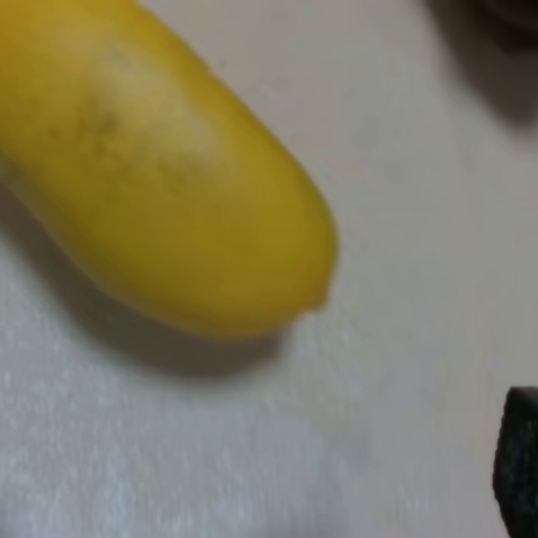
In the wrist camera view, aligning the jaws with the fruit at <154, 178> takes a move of 1.5 centimeters to the left and 3.4 centimeters up.
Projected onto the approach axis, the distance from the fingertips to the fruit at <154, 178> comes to 5.1 centimeters.
